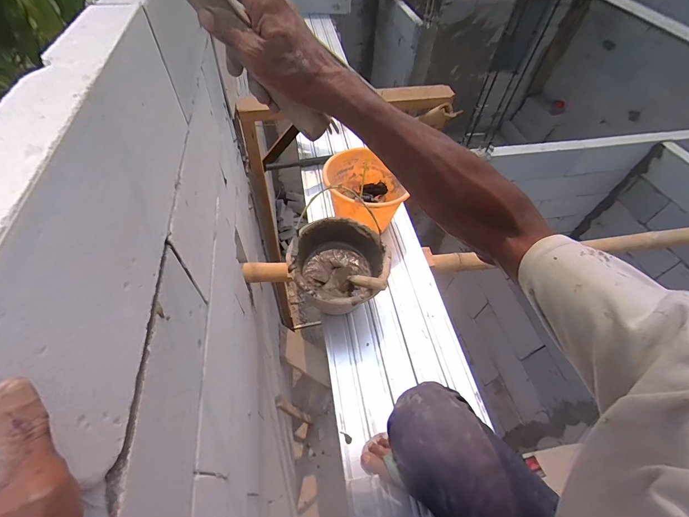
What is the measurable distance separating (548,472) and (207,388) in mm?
1556

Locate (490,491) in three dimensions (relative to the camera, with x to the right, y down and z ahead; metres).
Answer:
(0.161, 0.257, 0.346)

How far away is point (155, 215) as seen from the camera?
44.0 cm

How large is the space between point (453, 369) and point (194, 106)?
0.93 m

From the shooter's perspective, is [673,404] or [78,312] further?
[78,312]

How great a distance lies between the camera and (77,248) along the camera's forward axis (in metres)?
0.28

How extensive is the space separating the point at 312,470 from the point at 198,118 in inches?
97.32

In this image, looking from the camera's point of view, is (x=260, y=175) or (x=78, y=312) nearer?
(x=78, y=312)

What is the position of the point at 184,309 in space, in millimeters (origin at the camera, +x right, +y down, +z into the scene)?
(-260, 82, 505)

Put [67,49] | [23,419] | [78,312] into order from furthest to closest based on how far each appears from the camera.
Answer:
[67,49]
[78,312]
[23,419]

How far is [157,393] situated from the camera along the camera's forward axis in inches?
14.79

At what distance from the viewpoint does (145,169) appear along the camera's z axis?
42.7cm

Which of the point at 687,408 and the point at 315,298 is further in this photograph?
the point at 315,298

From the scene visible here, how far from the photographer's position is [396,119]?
31.3cm

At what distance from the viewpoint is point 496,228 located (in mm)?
323

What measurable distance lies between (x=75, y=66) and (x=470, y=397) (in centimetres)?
99.1

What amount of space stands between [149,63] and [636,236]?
1601 millimetres

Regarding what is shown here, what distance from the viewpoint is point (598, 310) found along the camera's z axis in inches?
9.45

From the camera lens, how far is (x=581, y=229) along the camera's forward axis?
7.732 feet

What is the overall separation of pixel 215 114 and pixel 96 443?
88.4 centimetres

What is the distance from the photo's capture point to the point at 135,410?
0.33 meters

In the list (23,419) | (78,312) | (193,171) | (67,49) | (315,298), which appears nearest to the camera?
(23,419)

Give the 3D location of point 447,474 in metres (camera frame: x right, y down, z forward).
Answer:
(0.114, 0.241, 0.347)
